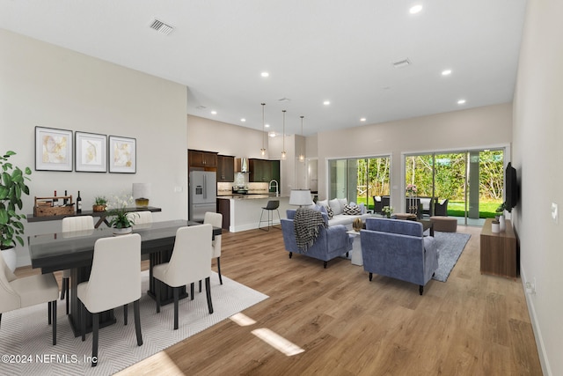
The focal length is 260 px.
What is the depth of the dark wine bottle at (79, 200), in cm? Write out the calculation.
Opposite edges: (79, 190), (79, 213)
True span ≈ 35.5 cm
Span in pixels = 213 − 190 = 23 px
Depth = focal length × true span / span in pixels = 260 × 35.5 / 23 = 401.3 cm
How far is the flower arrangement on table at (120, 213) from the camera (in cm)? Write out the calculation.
Opposite edges: (119, 196), (119, 233)
True span ≈ 37.4 cm
Span in pixels = 233 − 196 = 37 px
Depth = focal length × true span / span in pixels = 260 × 37.4 / 37 = 262.8 cm
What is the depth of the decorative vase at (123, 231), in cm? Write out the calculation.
Opposite edges: (112, 231), (132, 230)
True span ≈ 20.2 cm
Span in pixels = √((132 − 112)² + (231 − 230)²) = 20 px
Depth = focal length × true span / span in pixels = 260 × 20.2 / 20 = 262.6 cm
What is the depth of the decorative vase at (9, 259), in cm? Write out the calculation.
Opposite edges: (8, 248), (13, 271)
True span ≈ 31.8 cm
Span in pixels = √((13 − 8)² + (271 − 248)²) = 24 px
Depth = focal length × true span / span in pixels = 260 × 31.8 / 24 = 344.5 cm
